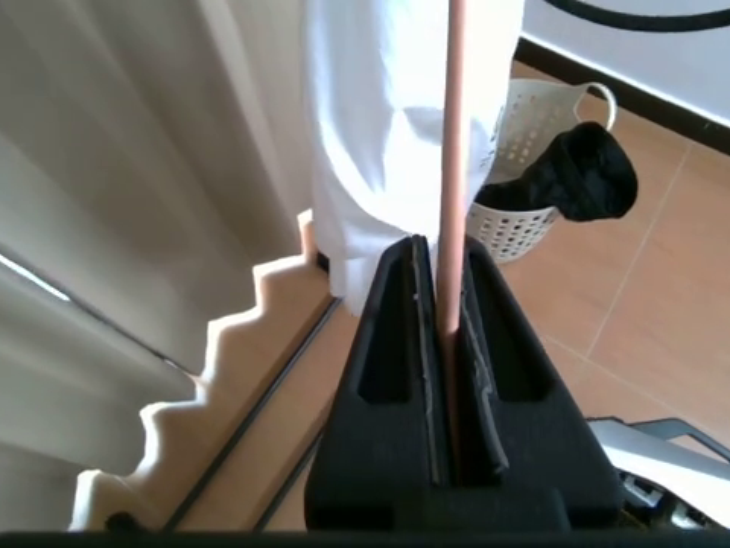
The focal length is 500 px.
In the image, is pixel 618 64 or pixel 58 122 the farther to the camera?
pixel 618 64

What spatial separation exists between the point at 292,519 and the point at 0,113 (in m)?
0.913

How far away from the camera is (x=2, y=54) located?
54.8 centimetres

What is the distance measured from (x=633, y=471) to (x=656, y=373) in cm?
45.0

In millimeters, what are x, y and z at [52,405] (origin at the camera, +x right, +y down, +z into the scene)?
(-523, 221, 864)

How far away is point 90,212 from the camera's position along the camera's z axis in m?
0.769

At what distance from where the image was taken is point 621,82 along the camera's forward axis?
4.928 feet

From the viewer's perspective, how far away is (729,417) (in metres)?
1.124

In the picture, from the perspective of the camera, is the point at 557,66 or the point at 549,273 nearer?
the point at 549,273

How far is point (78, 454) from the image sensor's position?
0.946m

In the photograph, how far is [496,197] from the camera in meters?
1.112

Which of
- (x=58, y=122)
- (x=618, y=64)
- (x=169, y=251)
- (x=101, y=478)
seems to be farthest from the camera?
(x=618, y=64)

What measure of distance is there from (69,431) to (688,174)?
1.694 meters

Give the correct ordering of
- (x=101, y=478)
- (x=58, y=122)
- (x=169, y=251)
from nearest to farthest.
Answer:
1. (x=58, y=122)
2. (x=169, y=251)
3. (x=101, y=478)

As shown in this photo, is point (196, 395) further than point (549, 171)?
Yes

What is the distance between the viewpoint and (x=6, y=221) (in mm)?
620

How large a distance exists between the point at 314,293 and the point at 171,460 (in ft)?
1.705

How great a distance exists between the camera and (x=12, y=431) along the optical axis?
789 mm

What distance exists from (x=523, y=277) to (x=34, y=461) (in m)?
1.142

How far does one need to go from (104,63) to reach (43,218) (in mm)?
218

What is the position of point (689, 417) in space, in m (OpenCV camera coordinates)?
(0.774, 0.343, 1.133)

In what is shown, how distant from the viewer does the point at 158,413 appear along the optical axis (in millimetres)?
1227

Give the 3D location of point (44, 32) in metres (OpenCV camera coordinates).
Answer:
(-0.355, -0.269, 0.573)
